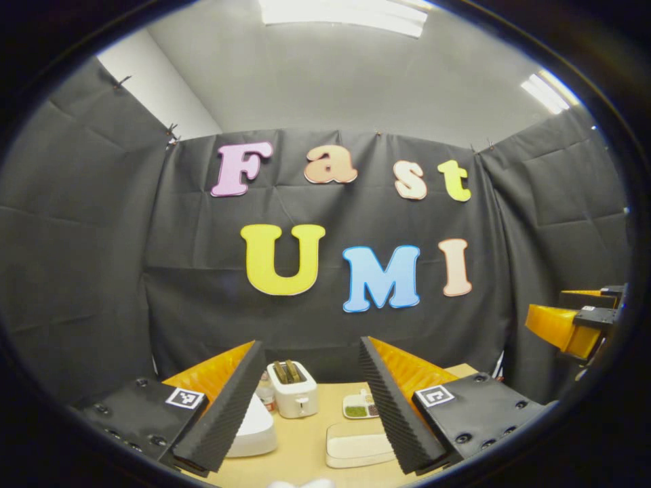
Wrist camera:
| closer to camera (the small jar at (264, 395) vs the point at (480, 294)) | The small jar at (264, 395). |
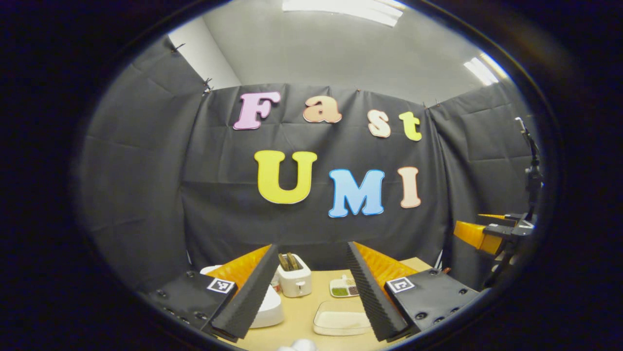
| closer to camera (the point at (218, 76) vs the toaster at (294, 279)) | The toaster at (294, 279). |
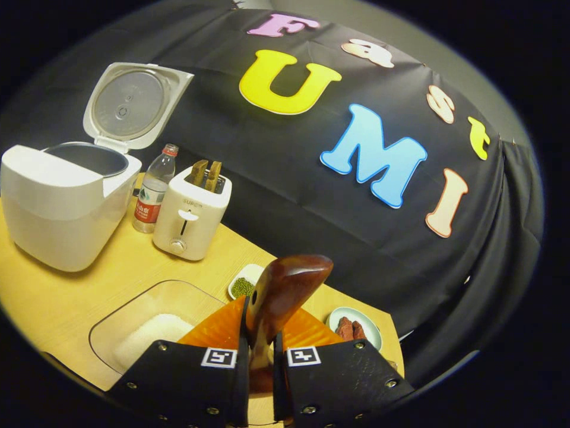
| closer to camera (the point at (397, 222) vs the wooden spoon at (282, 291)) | The wooden spoon at (282, 291). |
